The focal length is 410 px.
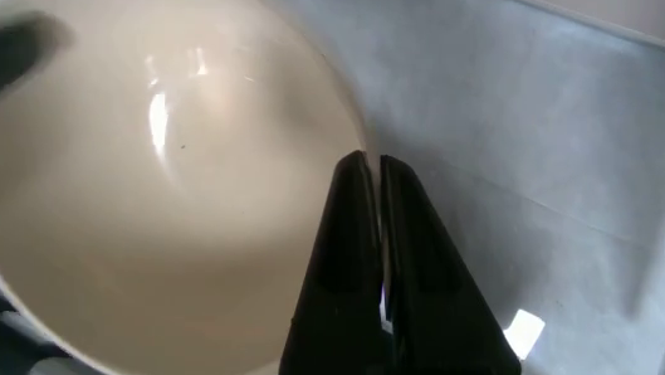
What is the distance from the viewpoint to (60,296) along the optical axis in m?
0.148

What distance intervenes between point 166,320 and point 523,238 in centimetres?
61.3

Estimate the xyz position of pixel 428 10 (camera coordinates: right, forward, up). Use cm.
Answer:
(15.6, 66.0, 28.7)

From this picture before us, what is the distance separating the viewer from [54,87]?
0.483 feet

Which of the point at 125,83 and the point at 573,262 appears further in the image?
the point at 573,262

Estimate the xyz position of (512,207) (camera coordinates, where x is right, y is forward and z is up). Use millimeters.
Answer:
(287, 650, -31)

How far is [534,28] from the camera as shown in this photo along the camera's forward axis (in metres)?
0.613

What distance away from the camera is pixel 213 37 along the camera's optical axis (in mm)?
145

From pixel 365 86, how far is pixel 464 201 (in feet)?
0.843

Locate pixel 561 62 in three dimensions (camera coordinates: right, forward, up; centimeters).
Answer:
(34.6, 60.7, 18.9)

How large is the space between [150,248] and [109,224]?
0.018 meters

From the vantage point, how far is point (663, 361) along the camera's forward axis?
602mm

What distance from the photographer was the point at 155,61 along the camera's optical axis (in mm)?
153

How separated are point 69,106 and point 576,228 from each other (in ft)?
2.203

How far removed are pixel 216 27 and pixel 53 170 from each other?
0.267 feet

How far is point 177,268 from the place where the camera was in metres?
0.168

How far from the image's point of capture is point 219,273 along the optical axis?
169 mm

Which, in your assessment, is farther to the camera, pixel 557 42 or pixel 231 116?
pixel 557 42

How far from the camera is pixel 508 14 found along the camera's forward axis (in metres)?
0.622

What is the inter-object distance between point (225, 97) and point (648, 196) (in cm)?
66.2

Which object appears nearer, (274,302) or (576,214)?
(274,302)
